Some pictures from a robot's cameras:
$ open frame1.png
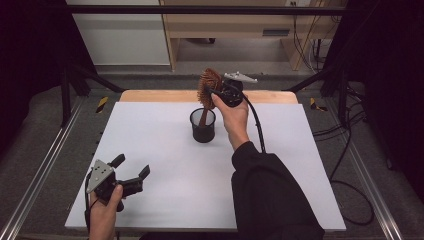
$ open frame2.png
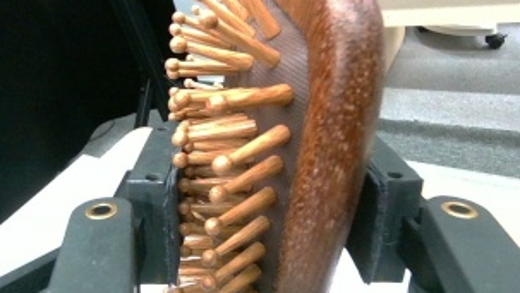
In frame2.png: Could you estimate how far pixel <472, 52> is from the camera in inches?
62.8 inches
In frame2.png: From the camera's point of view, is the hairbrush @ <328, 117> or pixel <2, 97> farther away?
Pixel <2, 97>
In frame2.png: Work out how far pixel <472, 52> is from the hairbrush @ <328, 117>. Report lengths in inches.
70.8 inches
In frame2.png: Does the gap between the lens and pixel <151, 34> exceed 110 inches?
No
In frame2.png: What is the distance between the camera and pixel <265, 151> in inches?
3.2 inches
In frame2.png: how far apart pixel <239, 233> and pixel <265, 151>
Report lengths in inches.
0.8 inches
